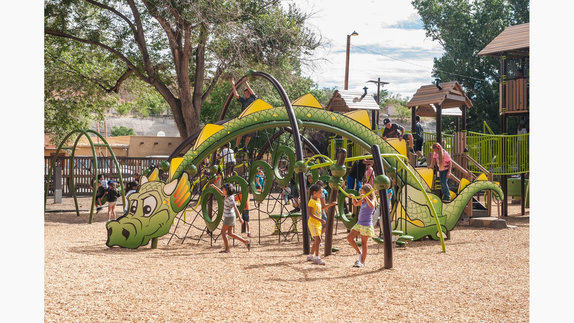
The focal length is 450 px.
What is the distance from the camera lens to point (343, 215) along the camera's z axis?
8.12m

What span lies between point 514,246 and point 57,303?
7761 mm

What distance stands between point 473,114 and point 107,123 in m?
58.8

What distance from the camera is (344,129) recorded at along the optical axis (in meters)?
8.94

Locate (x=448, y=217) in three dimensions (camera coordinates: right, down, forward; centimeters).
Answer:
(329, 114, 920)

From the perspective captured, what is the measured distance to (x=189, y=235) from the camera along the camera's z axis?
1000cm

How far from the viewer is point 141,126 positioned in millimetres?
75250

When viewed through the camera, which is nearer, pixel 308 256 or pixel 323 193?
pixel 308 256

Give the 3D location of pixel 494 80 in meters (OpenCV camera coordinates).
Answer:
(14.60, -5.70, 31.84)

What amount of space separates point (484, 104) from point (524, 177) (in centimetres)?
1857

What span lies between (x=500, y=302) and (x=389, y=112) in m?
25.6

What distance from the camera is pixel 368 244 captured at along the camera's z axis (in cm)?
891

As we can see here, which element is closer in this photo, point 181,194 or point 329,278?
point 329,278

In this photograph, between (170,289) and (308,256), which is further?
(308,256)

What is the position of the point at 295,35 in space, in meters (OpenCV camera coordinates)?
(0.35, -4.96, 17.81)

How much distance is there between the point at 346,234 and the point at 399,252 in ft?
7.50

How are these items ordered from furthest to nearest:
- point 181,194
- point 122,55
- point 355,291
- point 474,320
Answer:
point 122,55 > point 181,194 > point 355,291 > point 474,320

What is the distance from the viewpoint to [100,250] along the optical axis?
8.20 metres

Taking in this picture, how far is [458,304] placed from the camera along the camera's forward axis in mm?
4973

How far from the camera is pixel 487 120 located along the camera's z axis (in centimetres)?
3073

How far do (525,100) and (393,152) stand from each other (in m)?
8.75

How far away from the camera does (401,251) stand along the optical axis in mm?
8188

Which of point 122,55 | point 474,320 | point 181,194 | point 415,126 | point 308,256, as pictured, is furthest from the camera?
point 122,55
